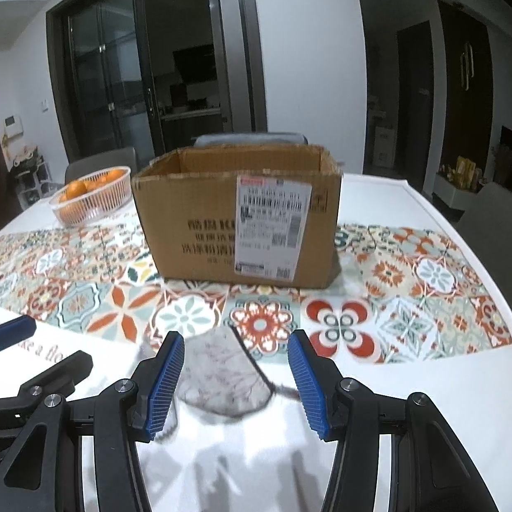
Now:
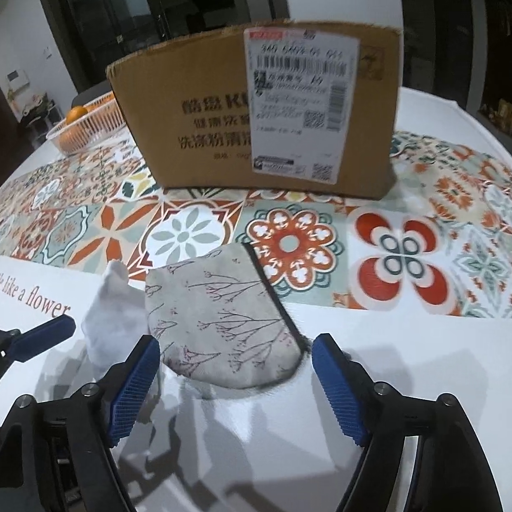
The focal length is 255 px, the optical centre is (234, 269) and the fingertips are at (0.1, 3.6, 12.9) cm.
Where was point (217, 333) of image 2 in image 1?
[217, 382]
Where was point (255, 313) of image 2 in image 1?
[240, 369]
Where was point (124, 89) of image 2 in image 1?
[144, 202]
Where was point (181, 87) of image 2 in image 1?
[188, 210]
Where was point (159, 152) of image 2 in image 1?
[166, 253]
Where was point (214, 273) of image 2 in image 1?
[212, 345]
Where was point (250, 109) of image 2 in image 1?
[236, 231]
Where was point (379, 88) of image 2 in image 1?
[324, 217]
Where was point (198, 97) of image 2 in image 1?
[200, 218]
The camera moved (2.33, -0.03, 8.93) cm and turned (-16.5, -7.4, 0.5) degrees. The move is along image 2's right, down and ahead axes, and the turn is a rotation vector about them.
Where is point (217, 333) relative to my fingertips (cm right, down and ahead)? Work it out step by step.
Same point in image 1: (217, 382)
Lens distortion: small
Without the rotation = (217, 382) rotated by (16.5, 7.4, -0.5) degrees = (251, 302)
Disparity in x = 251 - 217 = 34 px
Pixels from centre = 251 - 234 = 17 px
Depth = (focal length * move right - pixels from centre * move ahead) / disparity = (255 * 2.33 - 17 * 8.93) / 34 = (594.15 - 151.81) / 34 = 442.34 / 34 = 13.0 cm
Right of the camera = (x - centre x) * depth / focal length = (217 - 234) * 13.0 / 255 = -0.9 cm
Down from the camera = (y - centre y) * depth / focal length = (333 - 269) * 13.0 / 255 = 3.3 cm
From the fingertips = (right, down, depth) - fingertips = (-0.9, 3.3, 13.0) - (0.1, 3.6, 12.9) = (-1.0, -0.3, 0.1) cm
Is that point where the fingertips would close? yes
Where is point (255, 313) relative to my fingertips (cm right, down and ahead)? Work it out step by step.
Same point in image 1: (240, 369)
Lens distortion: too large to triangulate
Depth ≈ 14.9 cm
Right of the camera = (x - centre x) * depth / focal length = (255 - 234) * 14.9 / 255 = 1.2 cm
Down from the camera = (y - centre y) * depth / focal length = (313 - 269) * 14.9 / 255 = 2.6 cm
From the fingertips = (right, down, depth) - fingertips = (1.2, 2.6, 14.9) - (0.1, 3.6, 12.9) = (1.1, -1.0, 2.0) cm
Is that point where the fingertips would close? no
